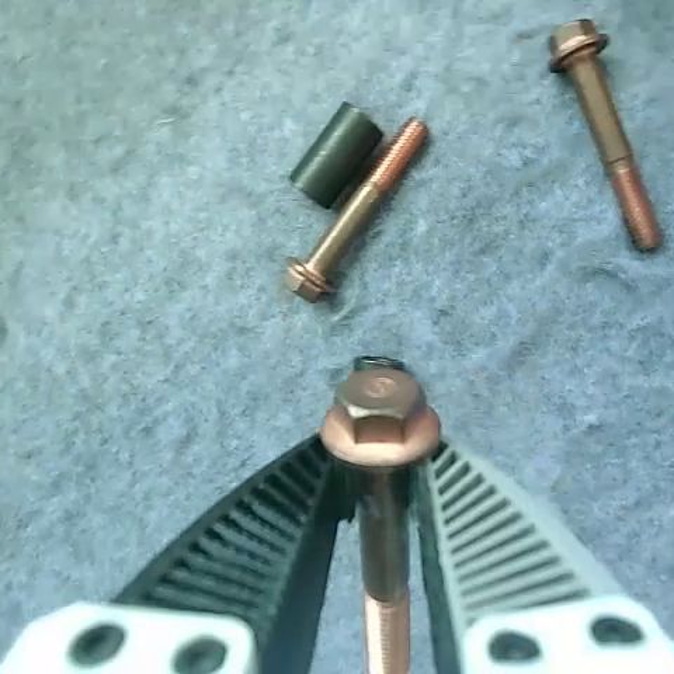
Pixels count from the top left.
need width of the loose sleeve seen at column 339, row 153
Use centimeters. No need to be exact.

2 cm

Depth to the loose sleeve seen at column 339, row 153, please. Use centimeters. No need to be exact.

22 cm

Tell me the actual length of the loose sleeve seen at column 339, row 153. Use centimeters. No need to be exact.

3 cm

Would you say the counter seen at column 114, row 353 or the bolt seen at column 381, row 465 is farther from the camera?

the counter

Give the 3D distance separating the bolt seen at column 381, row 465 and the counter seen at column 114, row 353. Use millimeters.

178 mm

